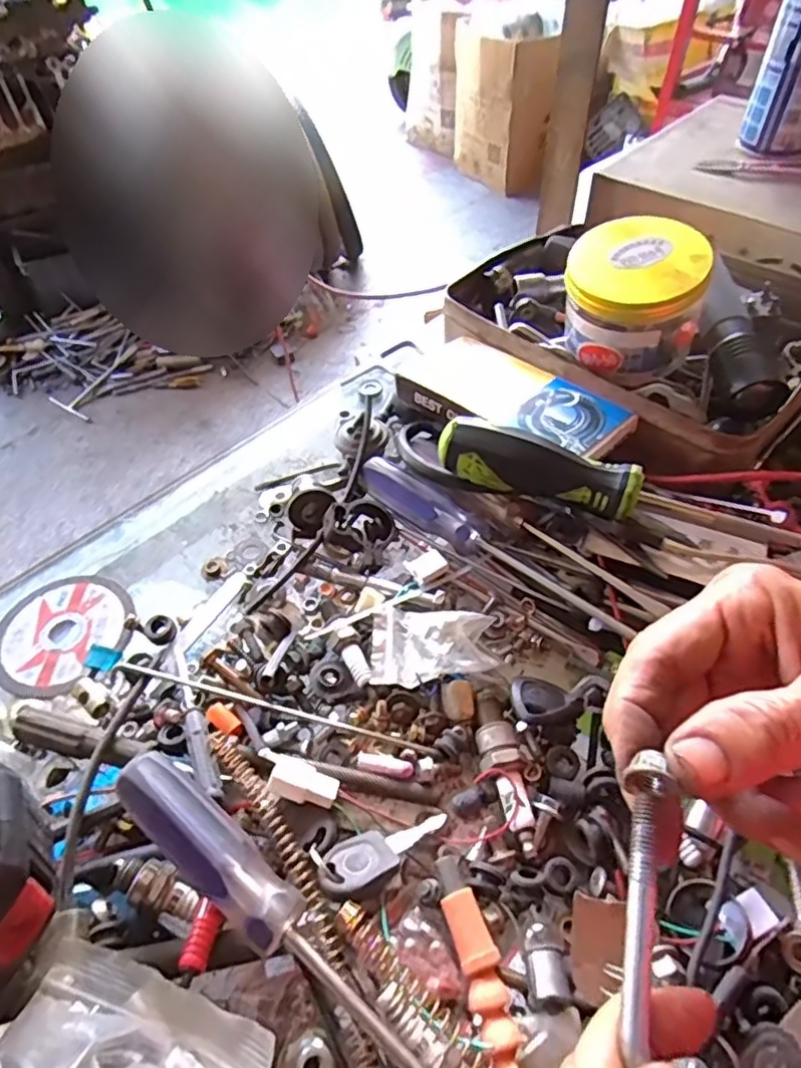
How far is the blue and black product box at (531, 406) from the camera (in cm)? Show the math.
Edge pixels: (400, 365), (634, 429)
True size: about 15.5 cm
Size in the image = sqrt((634 - 400)^2 + (429 - 365)^2) = 243 px
Focal length: about 630 px
Depth = focal length * true size / size in the image = 630 * 15.5 / 243 = 40.2 cm
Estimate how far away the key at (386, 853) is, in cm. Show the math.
Edge pixels: (317, 876), (447, 818)
True size: about 6.1 cm
Size in the image = sqrt((447 - 317)^2 + (876 - 818)^2) = 142 px
Depth = focal length * true size / size in the image = 630 * 6.1 / 142 = 27.1 cm
